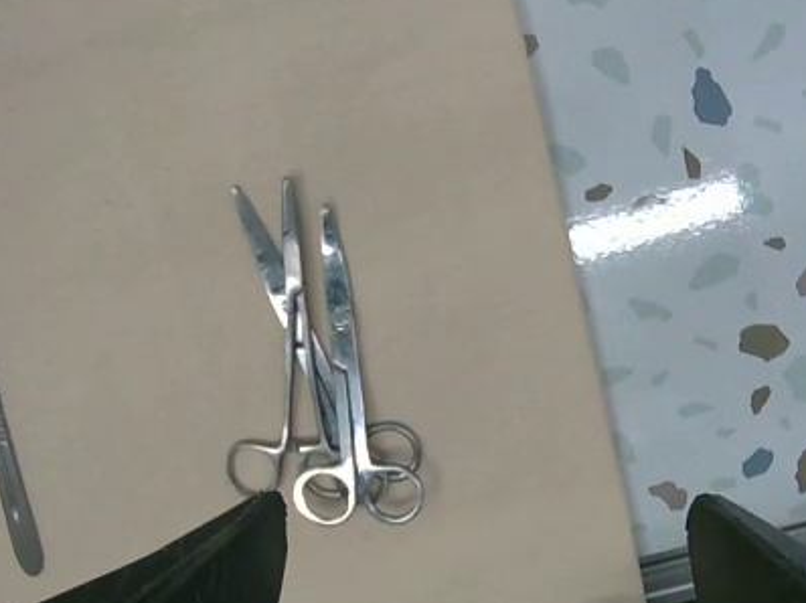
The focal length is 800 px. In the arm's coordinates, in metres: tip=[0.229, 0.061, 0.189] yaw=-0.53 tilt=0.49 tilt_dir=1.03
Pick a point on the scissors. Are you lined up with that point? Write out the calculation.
Scissors: at (282, 264)
Spot straight below the gripper: (489, 290)
Error right in the image: about -0.080 m
Error up in the image: about 0.012 m
Image right, in the arm's axes = (cos(yaw), sin(yaw)) = (cos(-0.53), sin(-0.53)) = (0.863, -0.506)
Image up, in the arm's axes = (-sin(yaw), cos(yaw)) = (0.506, 0.863)
Move = error right * image right + error up * image up = -0.080 * (0.863, -0.506) + 0.012 * (0.506, 0.863) = (-0.063, 0.051) m
Goal = tip + move = (0.229, 0.061) + (-0.063, 0.051) = (0.166, 0.112) m
Length of the move = sqrt((-0.063)^2 + 0.051^2) = 0.081 m
Lined up (within 0.02 m)? 0.081 >= 0.02, so no
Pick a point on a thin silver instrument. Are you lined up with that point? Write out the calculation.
Thin silver instrument: at (21, 523)
Spot straight below the gripper: (489, 290)
Error right in the image: about -0.212 m
Error up in the image: about -0.105 m
Image right, in the arm's axes = (cos(yaw), sin(yaw)) = (cos(-0.53), sin(-0.53)) = (0.863, -0.506)
Image up, in the arm's axes = (-sin(yaw), cos(yaw)) = (0.506, 0.863)
Move = error right * image right + error up * image up = -0.212 * (0.863, -0.506) + (-0.105) * (0.506, 0.863) = (-0.236, 0.017) m
Goal = tip + move = (0.229, 0.061) + (-0.236, 0.017) = (-0.007, 0.078) m
Length of the move = sqrt((-0.236)^2 + 0.017^2) = 0.237 m
Lined up (within 0.02 m)? 0.237 >= 0.02, so no
